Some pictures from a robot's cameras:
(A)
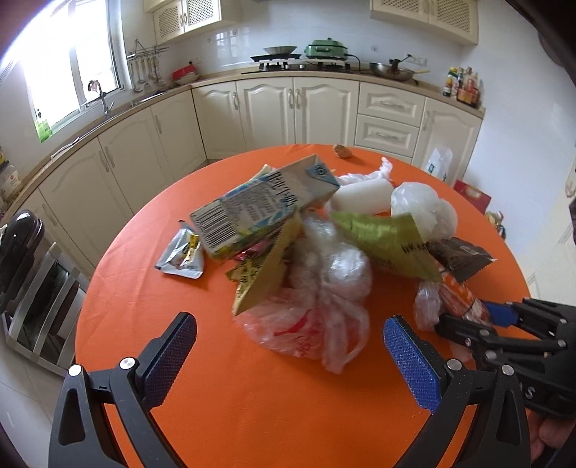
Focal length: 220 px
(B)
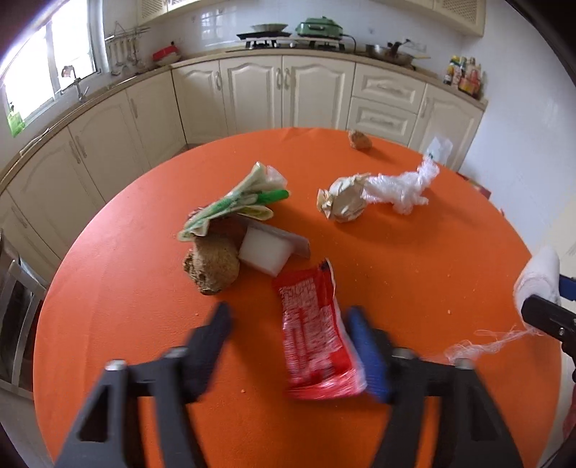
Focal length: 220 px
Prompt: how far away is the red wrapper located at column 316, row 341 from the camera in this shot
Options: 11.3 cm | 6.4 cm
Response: 11.3 cm

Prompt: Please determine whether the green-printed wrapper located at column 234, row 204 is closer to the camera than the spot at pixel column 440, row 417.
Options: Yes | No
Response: No

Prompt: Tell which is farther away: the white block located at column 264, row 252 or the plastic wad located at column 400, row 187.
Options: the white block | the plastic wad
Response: the plastic wad

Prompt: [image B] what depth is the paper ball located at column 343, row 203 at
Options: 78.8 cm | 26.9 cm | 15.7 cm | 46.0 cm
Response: 15.7 cm

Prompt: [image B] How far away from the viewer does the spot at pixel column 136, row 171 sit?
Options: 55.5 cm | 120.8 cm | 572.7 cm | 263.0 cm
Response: 120.8 cm

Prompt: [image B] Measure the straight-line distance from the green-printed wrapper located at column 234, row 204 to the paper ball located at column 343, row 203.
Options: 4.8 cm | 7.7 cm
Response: 7.7 cm

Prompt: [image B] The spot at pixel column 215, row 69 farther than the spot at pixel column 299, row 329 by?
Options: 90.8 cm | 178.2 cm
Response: 90.8 cm

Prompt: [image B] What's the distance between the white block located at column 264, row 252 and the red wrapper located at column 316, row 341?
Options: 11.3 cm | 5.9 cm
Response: 5.9 cm

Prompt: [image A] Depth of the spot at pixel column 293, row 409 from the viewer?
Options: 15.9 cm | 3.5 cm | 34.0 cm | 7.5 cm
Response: 15.9 cm

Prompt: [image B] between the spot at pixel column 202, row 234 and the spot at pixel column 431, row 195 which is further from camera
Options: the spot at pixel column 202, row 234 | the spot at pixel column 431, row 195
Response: the spot at pixel column 431, row 195

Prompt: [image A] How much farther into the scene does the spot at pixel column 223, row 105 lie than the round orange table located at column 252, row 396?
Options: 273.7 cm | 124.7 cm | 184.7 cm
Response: 124.7 cm

